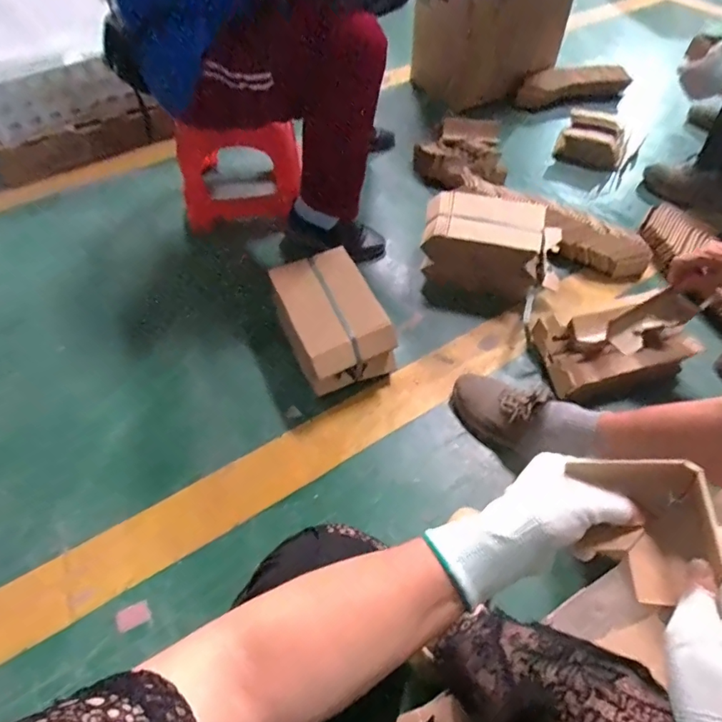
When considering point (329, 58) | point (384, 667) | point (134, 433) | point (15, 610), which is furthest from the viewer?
point (134, 433)

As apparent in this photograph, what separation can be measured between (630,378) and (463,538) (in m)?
0.678

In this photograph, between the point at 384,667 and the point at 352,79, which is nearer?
the point at 384,667

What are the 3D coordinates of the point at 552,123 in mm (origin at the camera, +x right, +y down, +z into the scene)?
(612, -761, 1512)

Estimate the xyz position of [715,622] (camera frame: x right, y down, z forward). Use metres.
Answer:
(0.196, 0.145, 0.261)

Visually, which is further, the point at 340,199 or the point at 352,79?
the point at 340,199

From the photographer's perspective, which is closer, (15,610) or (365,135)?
(15,610)

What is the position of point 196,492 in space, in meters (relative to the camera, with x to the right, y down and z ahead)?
(-0.272, 0.219, 0.783)

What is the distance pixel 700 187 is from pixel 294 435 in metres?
1.264

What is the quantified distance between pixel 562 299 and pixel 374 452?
52.8cm

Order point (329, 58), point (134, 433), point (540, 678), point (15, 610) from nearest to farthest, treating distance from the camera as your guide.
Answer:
point (540, 678), point (15, 610), point (329, 58), point (134, 433)

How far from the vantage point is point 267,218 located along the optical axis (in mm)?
1138

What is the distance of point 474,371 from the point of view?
94.3 centimetres

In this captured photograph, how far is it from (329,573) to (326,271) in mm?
671

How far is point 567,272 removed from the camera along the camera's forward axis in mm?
1116

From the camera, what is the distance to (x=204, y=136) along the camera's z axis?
3.380ft

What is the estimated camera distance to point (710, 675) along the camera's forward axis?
9.76 inches

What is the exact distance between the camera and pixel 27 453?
35.50 inches

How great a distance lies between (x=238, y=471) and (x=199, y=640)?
0.521 metres

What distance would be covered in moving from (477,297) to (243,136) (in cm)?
63.5

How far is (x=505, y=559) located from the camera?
31.8 cm

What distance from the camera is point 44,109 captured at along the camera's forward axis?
4.138ft

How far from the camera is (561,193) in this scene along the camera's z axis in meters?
1.309
